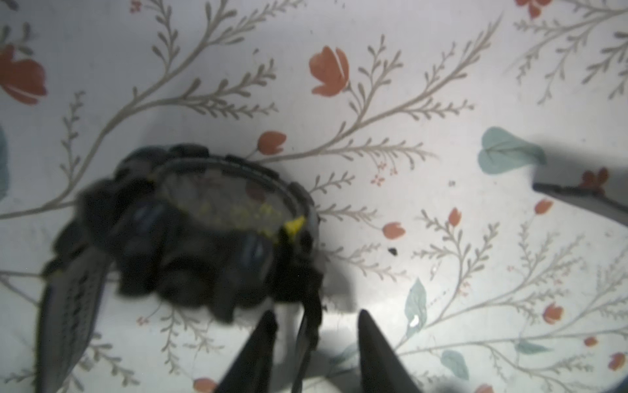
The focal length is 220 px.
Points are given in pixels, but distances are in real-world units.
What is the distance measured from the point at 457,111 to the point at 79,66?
14.0cm

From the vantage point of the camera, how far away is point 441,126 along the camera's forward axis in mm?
89

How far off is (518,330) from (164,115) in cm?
18.8

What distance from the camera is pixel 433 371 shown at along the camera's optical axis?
0.375 ft

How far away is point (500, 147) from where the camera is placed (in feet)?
0.305

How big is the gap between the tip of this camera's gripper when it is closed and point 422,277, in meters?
0.053

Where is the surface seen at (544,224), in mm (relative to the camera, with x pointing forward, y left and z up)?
(102, -107, -12)

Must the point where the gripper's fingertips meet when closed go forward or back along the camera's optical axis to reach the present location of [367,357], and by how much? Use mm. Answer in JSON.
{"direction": "back", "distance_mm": 19}

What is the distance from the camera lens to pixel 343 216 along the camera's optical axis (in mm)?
94

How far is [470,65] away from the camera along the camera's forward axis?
0.280ft

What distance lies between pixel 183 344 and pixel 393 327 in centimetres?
9.9

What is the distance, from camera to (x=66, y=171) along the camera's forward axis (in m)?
0.082

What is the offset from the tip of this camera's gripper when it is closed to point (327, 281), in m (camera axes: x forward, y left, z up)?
(0.004, -0.006, 0.015)

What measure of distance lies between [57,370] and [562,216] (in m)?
0.217

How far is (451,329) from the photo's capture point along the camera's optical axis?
4.32 inches

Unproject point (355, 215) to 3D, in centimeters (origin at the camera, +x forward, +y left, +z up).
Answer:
(9.4, -1.8, -0.8)

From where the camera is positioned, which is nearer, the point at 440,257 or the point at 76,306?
the point at 76,306

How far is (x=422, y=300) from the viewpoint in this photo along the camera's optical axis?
10.5cm

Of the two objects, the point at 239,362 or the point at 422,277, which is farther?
the point at 422,277

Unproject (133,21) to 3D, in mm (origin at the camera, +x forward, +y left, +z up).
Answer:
(75, 61, 56)

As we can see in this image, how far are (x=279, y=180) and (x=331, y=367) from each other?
0.091 metres

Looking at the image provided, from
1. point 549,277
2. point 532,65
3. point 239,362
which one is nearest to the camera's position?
point 239,362

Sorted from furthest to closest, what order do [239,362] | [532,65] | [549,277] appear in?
[549,277]
[532,65]
[239,362]

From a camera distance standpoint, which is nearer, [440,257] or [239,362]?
[239,362]

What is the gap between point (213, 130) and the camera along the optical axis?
0.273 ft

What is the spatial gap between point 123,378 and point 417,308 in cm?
14.0

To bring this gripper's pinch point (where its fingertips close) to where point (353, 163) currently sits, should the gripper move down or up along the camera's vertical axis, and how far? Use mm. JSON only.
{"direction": "up", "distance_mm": 63}
